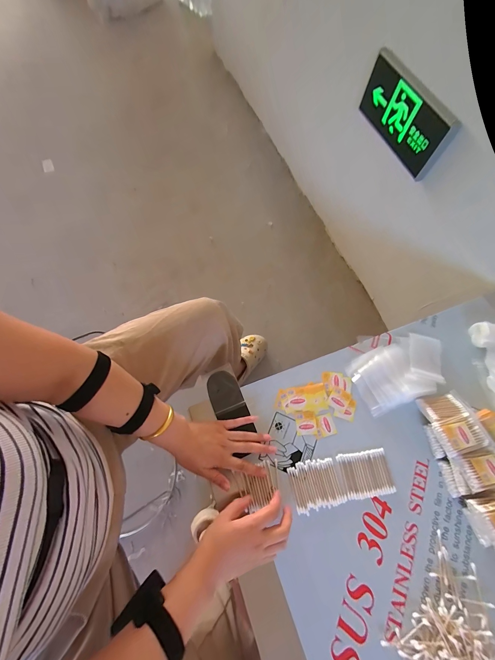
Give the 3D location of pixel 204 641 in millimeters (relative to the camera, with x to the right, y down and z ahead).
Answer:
(-74, 533, 464)

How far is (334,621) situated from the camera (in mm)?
412

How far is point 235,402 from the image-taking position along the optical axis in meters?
0.532

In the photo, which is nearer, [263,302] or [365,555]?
[365,555]

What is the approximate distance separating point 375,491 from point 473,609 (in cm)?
19.5

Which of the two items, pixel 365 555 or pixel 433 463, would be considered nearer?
pixel 365 555

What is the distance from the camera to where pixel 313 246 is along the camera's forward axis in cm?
123.4

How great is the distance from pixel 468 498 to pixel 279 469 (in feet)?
1.016

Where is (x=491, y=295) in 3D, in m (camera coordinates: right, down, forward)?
(0.596, -0.085, 0.660)

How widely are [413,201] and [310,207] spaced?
44.5cm

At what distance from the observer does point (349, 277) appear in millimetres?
1167

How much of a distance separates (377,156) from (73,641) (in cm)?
152.7

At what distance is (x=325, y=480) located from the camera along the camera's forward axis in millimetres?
483

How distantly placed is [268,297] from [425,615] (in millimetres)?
1026

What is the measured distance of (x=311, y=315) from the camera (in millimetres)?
1194

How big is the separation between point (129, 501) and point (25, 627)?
642 mm

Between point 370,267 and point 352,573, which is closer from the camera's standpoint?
point 352,573

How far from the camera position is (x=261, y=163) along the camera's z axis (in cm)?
137.0

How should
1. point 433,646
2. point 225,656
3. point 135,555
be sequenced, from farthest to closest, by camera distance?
point 135,555
point 225,656
point 433,646

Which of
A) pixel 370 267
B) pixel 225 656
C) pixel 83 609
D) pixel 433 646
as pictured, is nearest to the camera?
pixel 83 609

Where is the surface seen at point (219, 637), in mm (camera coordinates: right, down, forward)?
(-50, 548, 483)

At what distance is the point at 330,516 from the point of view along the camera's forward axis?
0.491 meters

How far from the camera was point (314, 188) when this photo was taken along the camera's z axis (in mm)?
1319
